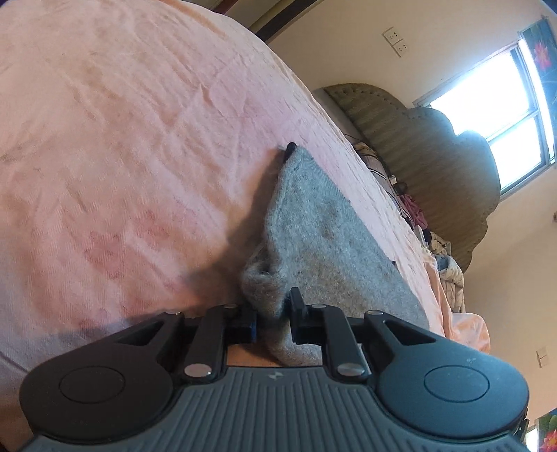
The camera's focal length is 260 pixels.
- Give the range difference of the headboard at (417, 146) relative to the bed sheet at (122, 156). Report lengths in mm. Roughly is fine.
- About 1245 millimetres.
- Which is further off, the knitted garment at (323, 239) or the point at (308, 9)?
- The point at (308, 9) sits farther back.
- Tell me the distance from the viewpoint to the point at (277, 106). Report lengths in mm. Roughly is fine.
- 372 millimetres, roughly.
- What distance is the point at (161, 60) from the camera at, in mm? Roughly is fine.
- The camera is 192 millimetres from the point at (161, 60).
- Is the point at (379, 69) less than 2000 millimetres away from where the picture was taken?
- yes
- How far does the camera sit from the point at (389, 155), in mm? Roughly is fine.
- Estimated at 1446 millimetres.
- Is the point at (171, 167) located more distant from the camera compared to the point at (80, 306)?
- yes
